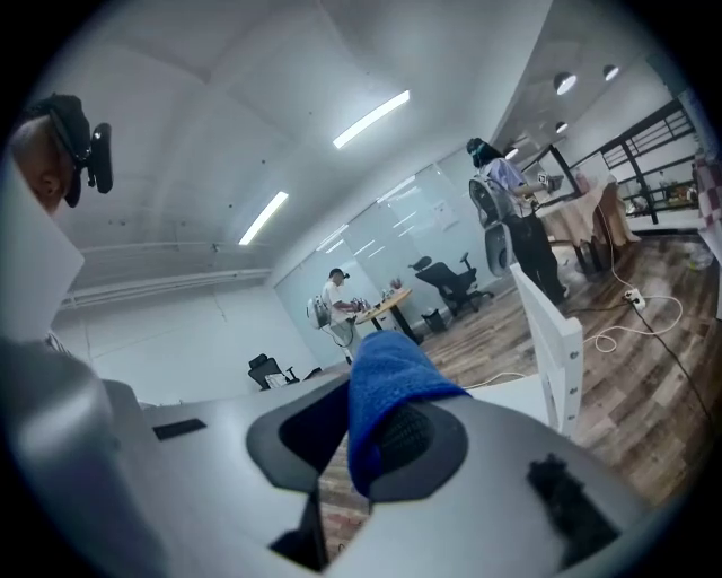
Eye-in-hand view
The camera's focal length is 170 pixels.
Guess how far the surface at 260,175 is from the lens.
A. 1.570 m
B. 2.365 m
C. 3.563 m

B.

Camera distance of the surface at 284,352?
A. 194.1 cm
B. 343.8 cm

B.

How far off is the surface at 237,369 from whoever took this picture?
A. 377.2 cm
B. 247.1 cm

B.

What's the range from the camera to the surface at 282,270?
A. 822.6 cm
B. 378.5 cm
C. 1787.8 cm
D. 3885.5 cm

B.

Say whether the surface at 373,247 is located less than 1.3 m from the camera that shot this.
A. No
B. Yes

A.

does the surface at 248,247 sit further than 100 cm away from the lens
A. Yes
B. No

A.

